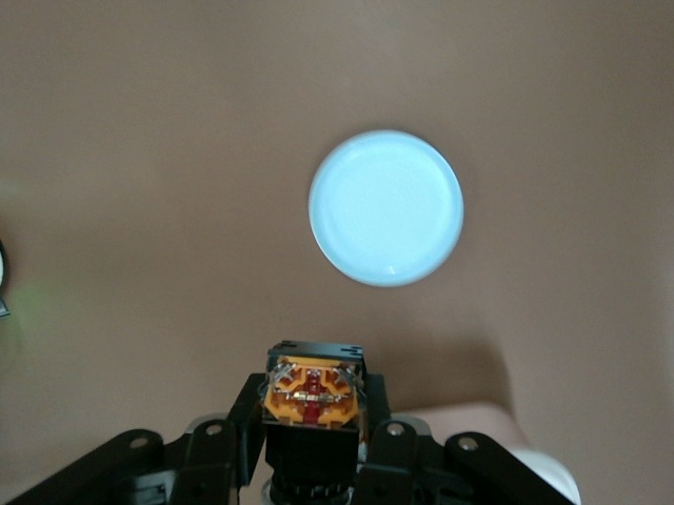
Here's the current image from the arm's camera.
Side to side, the width of the blue plate at (384, 197) is about 186 mm.
Along the camera's viewing axis, the blue plate at (384, 197) is 506 mm out.
